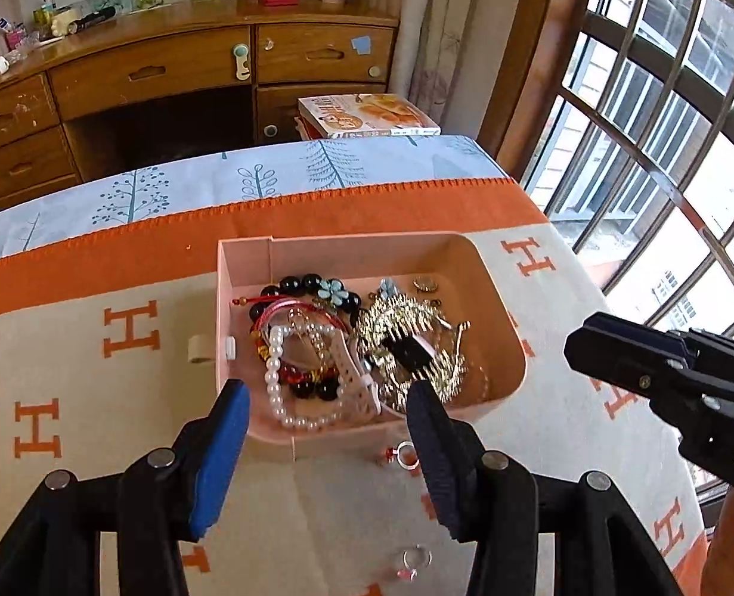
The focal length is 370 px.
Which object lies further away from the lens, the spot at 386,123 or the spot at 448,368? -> spot at 386,123
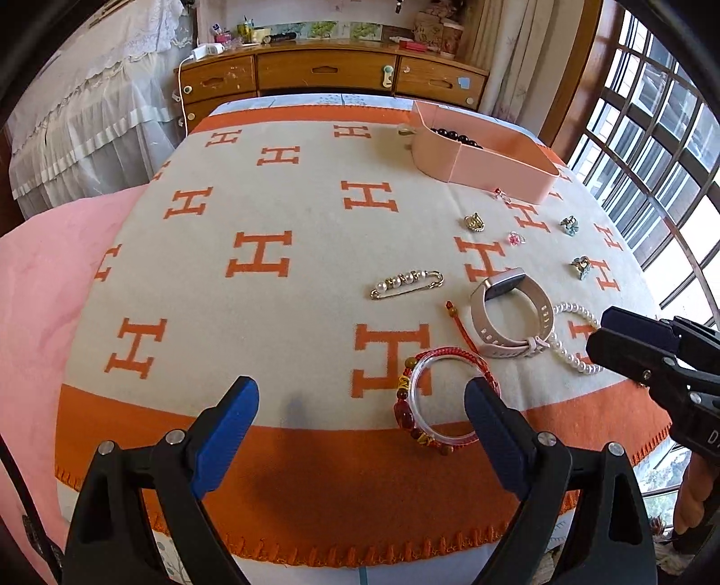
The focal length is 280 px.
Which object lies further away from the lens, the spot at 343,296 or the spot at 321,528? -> spot at 343,296
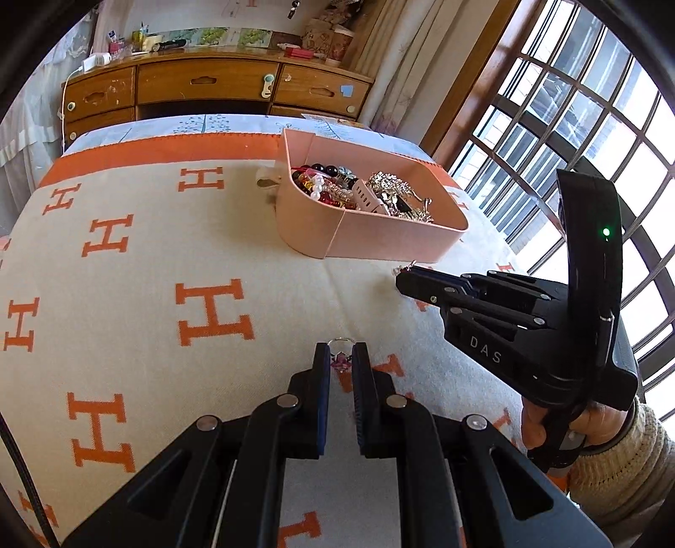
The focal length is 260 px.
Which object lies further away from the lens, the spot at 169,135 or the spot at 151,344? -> spot at 169,135
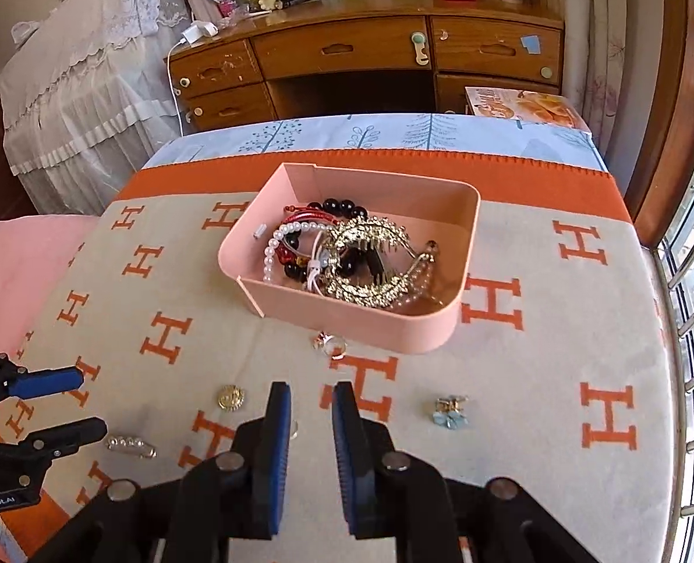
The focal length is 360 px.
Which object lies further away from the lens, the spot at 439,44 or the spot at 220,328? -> spot at 439,44
